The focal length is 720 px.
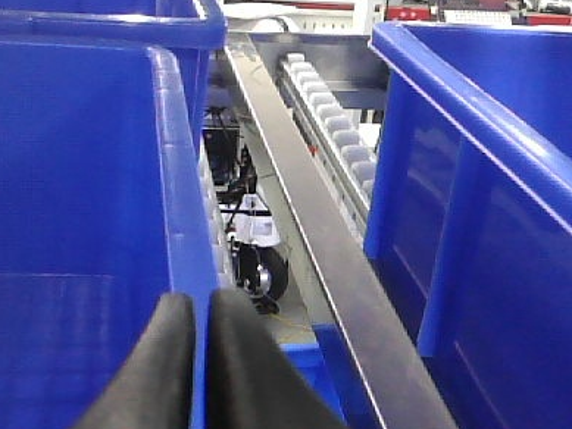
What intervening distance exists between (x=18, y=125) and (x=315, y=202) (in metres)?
0.239

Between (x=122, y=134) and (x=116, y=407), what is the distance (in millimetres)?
348

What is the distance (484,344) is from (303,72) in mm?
616

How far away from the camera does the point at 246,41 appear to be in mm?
978

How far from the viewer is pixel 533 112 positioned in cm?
51.7

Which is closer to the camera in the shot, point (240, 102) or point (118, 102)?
point (118, 102)

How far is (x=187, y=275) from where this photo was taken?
220mm

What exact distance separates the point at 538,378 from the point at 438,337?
8.9 cm

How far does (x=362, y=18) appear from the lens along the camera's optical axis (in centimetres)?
185.8

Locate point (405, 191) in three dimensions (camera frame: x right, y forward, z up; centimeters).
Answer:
(7.4, 46.5, 1.5)

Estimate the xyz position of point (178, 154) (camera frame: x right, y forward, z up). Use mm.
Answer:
(-43, 291, 24)

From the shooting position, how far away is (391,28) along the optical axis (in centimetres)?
45.9

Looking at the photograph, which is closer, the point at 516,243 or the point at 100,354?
the point at 516,243

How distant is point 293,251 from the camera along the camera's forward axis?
530 millimetres

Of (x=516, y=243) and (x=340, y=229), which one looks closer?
(x=516, y=243)

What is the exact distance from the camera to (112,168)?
0.424m

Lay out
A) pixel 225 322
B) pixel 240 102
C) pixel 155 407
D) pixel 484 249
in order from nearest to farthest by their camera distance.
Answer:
pixel 155 407
pixel 225 322
pixel 484 249
pixel 240 102

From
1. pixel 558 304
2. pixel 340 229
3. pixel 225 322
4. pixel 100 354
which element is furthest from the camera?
pixel 340 229

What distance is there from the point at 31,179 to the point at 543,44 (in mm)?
339

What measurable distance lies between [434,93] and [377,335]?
136mm

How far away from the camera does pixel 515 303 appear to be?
1.147 feet

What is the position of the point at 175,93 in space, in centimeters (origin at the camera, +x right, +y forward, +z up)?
(-5.3, 34.2, 5.8)

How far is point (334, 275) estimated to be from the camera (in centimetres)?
47.0
